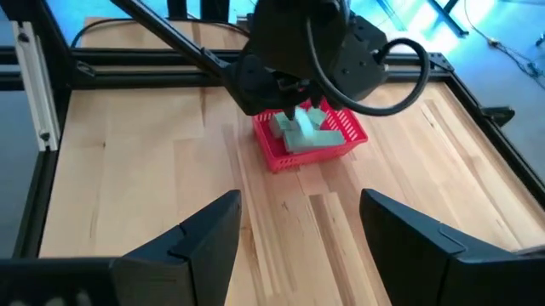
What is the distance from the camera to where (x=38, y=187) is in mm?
327

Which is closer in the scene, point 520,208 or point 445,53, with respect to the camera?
point 520,208

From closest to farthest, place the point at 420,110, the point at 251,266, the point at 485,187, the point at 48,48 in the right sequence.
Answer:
the point at 251,266, the point at 48,48, the point at 485,187, the point at 420,110

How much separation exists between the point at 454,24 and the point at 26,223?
3504mm

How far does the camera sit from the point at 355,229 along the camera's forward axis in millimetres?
381

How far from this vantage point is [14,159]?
35.3 centimetres

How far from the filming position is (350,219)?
0.388 meters

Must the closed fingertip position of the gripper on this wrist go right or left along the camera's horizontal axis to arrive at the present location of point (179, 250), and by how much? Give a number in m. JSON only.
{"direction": "left", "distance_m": 0.033}

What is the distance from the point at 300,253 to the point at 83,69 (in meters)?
0.409

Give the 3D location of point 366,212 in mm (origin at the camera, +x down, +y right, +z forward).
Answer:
(21, 31, 98)

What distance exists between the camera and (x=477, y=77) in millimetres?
2332

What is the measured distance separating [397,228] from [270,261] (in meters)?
0.283

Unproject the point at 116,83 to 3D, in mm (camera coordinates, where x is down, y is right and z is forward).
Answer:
(-109, -253, 428)

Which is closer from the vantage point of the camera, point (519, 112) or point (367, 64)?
point (367, 64)

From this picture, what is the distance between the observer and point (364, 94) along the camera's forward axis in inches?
9.89

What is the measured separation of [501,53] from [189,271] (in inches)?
139.45

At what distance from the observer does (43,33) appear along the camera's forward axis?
0.338 metres

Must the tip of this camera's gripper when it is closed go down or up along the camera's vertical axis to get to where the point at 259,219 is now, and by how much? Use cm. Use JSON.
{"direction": "down", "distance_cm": 6.8}

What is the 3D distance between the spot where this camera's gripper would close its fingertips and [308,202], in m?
0.287

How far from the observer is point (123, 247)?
311mm

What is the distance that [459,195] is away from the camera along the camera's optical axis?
45.3cm

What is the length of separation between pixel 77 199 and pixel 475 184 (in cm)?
59.9

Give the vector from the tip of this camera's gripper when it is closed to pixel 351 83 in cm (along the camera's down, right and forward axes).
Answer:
(-8.0, 5.4, 13.5)

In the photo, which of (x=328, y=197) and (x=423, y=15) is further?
(x=423, y=15)

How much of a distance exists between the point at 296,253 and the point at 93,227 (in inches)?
9.52

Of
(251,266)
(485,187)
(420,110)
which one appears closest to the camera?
(251,266)

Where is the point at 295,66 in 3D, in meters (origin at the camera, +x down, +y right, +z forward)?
(-0.061, 0.012, 0.196)
